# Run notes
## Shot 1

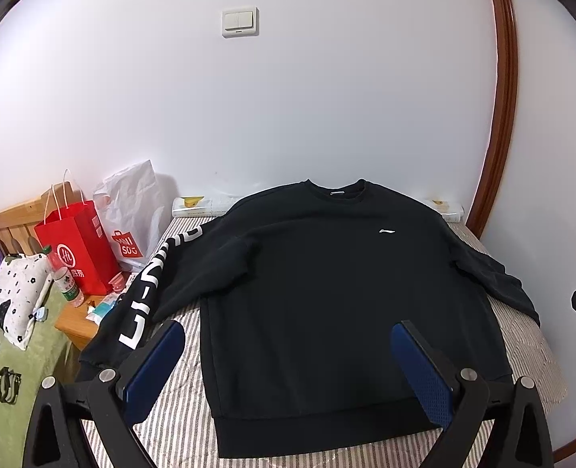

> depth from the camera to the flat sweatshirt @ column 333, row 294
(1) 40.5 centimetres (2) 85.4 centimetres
(1) 40.5 centimetres
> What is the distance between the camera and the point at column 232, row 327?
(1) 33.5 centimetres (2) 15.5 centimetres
(1) 33.5 centimetres
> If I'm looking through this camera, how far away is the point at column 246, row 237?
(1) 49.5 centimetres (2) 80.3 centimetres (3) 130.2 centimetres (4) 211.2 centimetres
(1) 49.5 centimetres
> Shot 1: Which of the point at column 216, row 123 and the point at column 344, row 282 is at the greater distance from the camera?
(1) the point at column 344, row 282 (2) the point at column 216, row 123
(2) the point at column 216, row 123
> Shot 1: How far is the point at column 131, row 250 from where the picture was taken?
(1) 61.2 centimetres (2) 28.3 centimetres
(1) 61.2 centimetres
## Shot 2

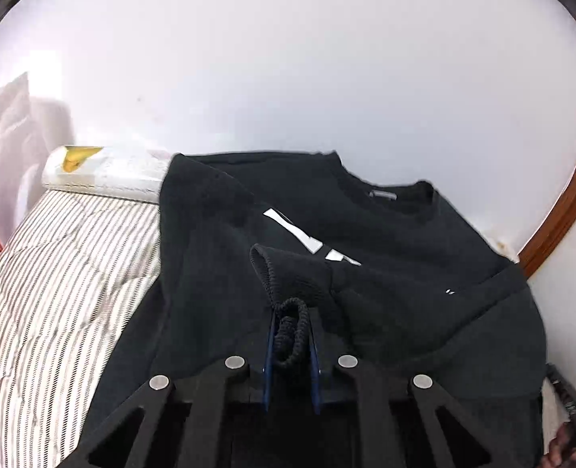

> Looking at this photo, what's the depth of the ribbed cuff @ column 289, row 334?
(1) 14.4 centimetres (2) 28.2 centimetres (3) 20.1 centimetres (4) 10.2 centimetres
(4) 10.2 centimetres
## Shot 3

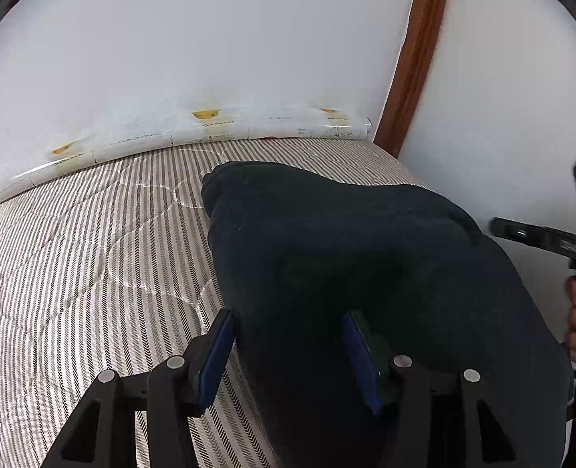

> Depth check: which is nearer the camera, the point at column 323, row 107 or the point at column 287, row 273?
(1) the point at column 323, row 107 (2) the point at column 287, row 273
(2) the point at column 287, row 273
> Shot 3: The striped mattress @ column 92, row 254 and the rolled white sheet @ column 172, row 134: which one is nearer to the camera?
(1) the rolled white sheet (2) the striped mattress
(2) the striped mattress
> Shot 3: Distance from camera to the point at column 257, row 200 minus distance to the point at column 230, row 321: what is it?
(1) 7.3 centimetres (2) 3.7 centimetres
(1) 7.3 centimetres
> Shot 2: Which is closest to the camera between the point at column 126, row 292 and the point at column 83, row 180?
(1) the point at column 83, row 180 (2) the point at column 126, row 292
(2) the point at column 126, row 292
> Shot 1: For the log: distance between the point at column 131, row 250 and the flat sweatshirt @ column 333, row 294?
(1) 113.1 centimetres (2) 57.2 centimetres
(2) 57.2 centimetres
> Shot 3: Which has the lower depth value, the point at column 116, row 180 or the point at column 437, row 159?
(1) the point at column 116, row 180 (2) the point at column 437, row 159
(1) the point at column 116, row 180
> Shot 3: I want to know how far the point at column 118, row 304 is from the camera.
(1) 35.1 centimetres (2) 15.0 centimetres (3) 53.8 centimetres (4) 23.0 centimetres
(2) 15.0 centimetres
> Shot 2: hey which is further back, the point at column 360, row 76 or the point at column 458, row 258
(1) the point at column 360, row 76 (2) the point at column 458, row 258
(2) the point at column 458, row 258
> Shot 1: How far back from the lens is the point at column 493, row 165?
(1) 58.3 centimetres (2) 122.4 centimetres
(1) 58.3 centimetres
